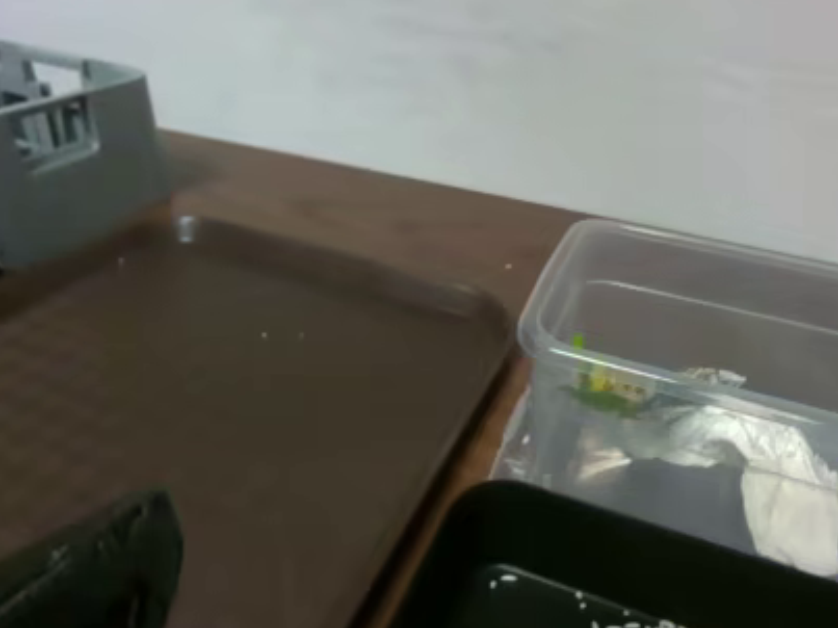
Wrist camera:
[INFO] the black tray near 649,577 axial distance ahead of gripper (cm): 12.4
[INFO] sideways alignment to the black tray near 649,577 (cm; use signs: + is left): -5.9
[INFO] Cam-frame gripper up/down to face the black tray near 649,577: down
